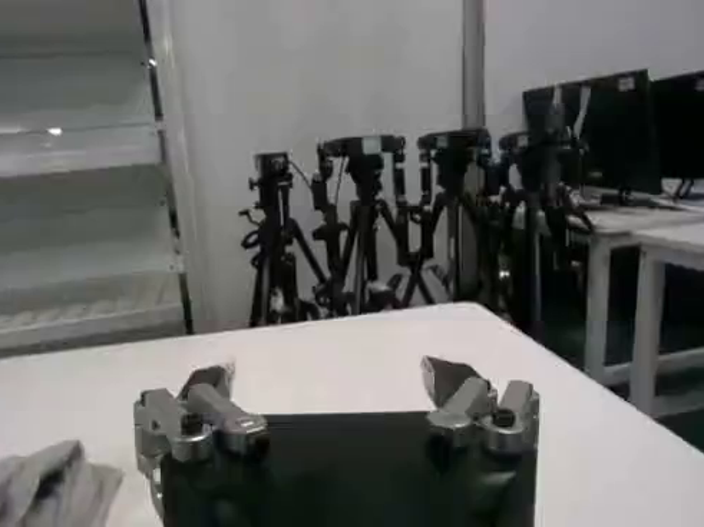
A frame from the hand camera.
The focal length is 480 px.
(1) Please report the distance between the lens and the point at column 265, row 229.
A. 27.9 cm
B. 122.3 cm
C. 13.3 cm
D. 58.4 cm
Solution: B
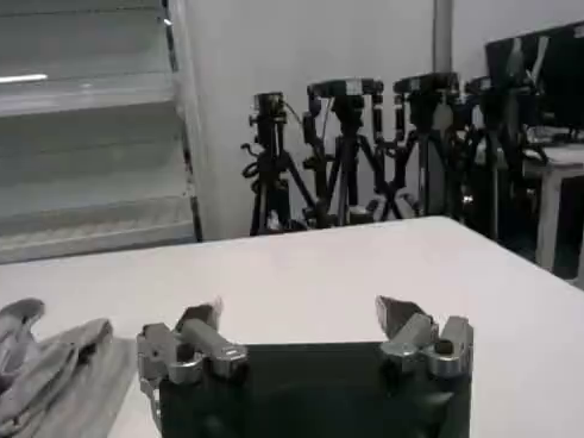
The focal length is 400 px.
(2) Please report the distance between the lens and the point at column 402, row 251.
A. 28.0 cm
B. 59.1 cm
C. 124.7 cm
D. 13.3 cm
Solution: B
